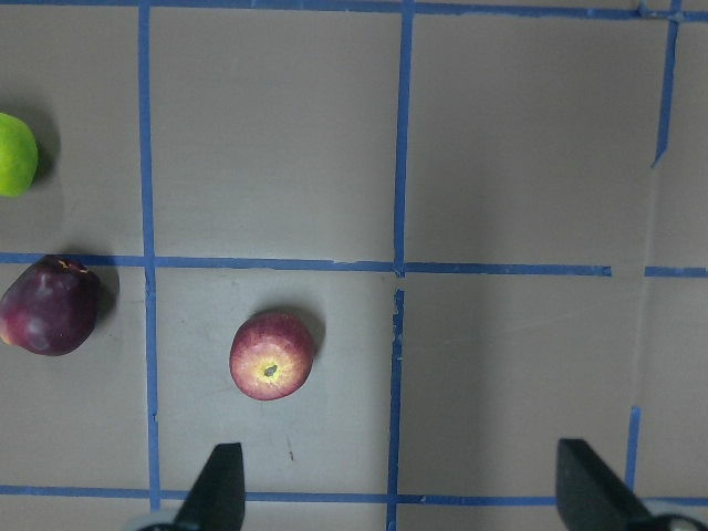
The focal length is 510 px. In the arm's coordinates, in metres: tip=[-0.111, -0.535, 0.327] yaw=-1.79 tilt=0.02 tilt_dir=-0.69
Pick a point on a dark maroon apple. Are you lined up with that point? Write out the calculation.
Dark maroon apple: at (50, 304)
Going straight down, the gripper lands at: (369, 294)
Error right in the picture ≈ -0.267 m
Error up in the picture ≈ 0.008 m
Picture right, in the arm's axes = (cos(yaw), sin(yaw)) = (cos(-1.79), sin(-1.79)) = (-0.217, -0.976)
Picture up, in the arm's axes = (-sin(yaw), cos(yaw)) = (0.976, -0.217)
Move = error right * picture right + error up * picture up = -0.267 * (-0.217, -0.976) + 0.008 * (0.976, -0.217) = (0.066, 0.259) m
Target = tip + move = (-0.111, -0.535) + (0.066, 0.259) = (-0.045, -0.276) m
Length of the move = sqrt(0.066^2 + 0.259^2) = 0.267 m
Lined up (within 0.02 m)? 0.267 >= 0.02, so no
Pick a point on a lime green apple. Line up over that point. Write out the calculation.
Lime green apple: at (18, 144)
Going straight down, the gripper lands at: (369, 294)
Error right in the picture ≈ -0.294 m
Error up in the picture ≈ 0.143 m
Picture right, in the arm's axes = (cos(yaw), sin(yaw)) = (cos(-1.79), sin(-1.79)) = (-0.217, -0.976)
Picture up, in the arm's axes = (-sin(yaw), cos(yaw)) = (0.976, -0.217)
Move = error right * picture right + error up * picture up = -0.294 * (-0.217, -0.976) + 0.143 * (0.976, -0.217) = (0.203, 0.256) m
Target = tip + move = (-0.111, -0.535) + (0.203, 0.256) = (0.092, -0.279) m
Length of the move = sqrt(0.203^2 + 0.256^2) = 0.327 m
Lined up to begin with (within 0.02 m)? 0.327 >= 0.02, so no
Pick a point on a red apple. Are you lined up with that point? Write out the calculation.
Red apple: at (271, 358)
Going straight down, the gripper lands at: (369, 294)
Error right in the picture ≈ -0.086 m
Error up in the picture ≈ -0.044 m
Picture right, in the arm's axes = (cos(yaw), sin(yaw)) = (cos(-1.79), sin(-1.79)) = (-0.217, -0.976)
Picture up, in the arm's axes = (-sin(yaw), cos(yaw)) = (0.976, -0.217)
Move = error right * picture right + error up * picture up = -0.086 * (-0.217, -0.976) + (-0.044) * (0.976, -0.217) = (-0.024, 0.093) m
Target = tip + move = (-0.111, -0.535) + (-0.024, 0.093) = (-0.135, -0.442) m
Length of the move = sqrt((-0.024)^2 + 0.093^2) = 0.096 m
Lined up (within 0.02 m)? 0.096 >= 0.02, so no
